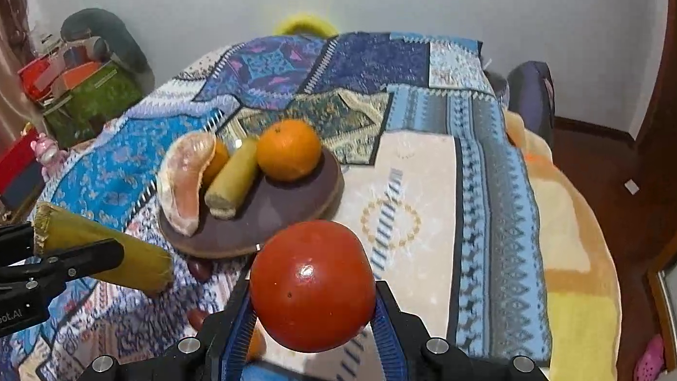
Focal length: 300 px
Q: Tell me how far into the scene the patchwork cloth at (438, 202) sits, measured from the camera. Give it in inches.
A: 10.4 in from the camera.
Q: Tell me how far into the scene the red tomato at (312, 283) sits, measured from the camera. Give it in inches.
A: 3.7 in from the camera.
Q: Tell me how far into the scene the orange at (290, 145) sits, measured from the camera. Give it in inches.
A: 11.1 in from the camera.
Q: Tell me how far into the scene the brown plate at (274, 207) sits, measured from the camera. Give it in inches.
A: 11.5 in from the camera.
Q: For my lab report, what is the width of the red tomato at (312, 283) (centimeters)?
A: Somewhere near 4.3 cm.
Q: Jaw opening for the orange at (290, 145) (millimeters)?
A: Close to 65 mm.
